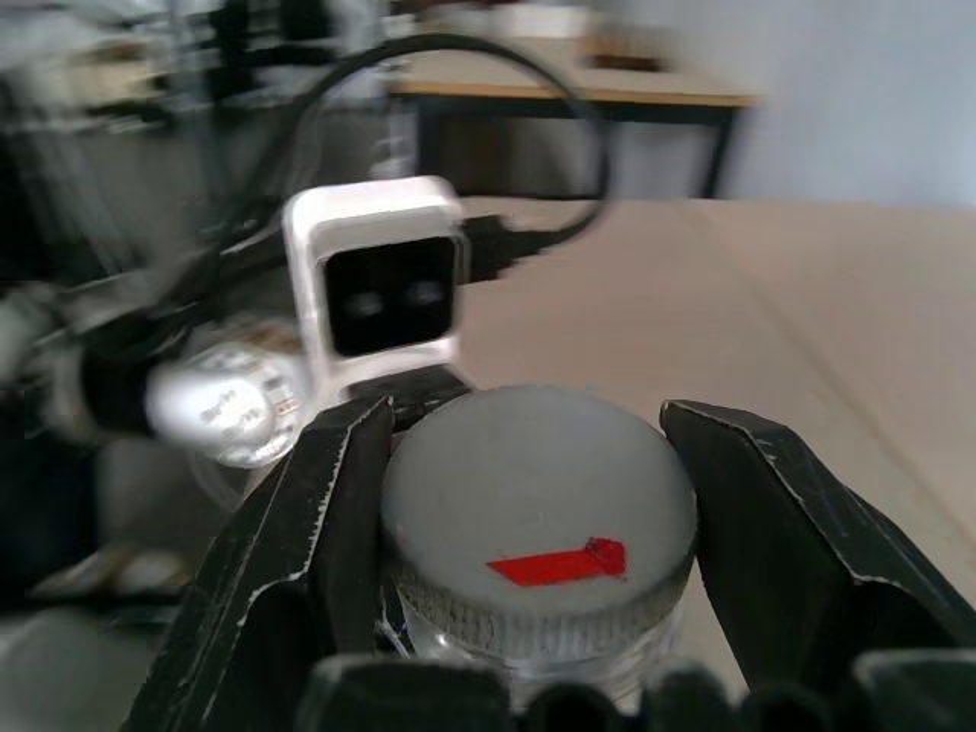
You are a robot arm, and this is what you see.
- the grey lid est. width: 0.04 metres.
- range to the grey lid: 0.09 metres.
